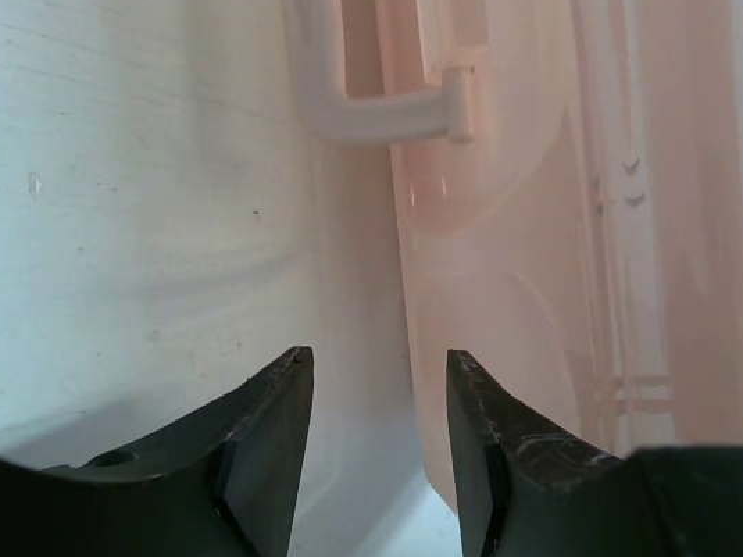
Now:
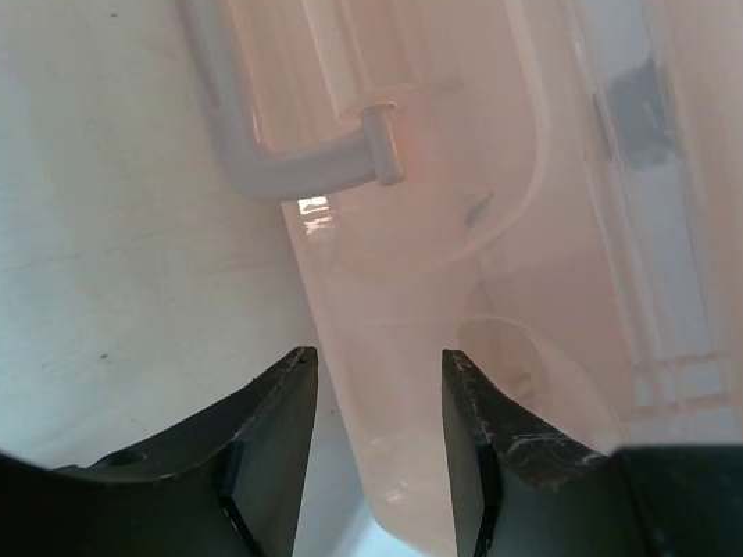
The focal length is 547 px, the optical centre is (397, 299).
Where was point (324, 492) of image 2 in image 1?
[387, 430]
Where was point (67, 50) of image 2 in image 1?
out of view
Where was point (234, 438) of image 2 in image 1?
on the gripper
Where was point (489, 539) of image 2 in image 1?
on the gripper
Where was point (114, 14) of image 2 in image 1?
out of view
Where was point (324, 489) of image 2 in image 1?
[388, 428]
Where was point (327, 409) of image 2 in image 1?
[401, 352]
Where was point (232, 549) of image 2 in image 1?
on the gripper
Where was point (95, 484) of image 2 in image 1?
on the gripper
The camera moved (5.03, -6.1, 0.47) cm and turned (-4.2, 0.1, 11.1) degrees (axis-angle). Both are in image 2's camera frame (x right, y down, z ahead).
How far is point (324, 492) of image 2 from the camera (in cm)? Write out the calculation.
In image 1: (387, 430)
Lens distortion: small
Corrected for the turn = (387, 430) rotated by (4.2, -0.1, -11.1) degrees = (407, 388)
Disparity in y = 388 - 492 = -104 px
Pixels from centre = 388 - 299 = 89 px
Depth = (focal length · move down - pixels from centre · move ahead) / disparity = (547 · (-6.1) - 89 · 0.47) / (-104) = (-3336.7 - 41.83) / (-104) = -3378.53 / (-104) = 32.5 cm
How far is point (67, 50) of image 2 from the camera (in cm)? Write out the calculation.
In image 1: out of view, so can't triangulate
Depth ≈ 21.9 cm
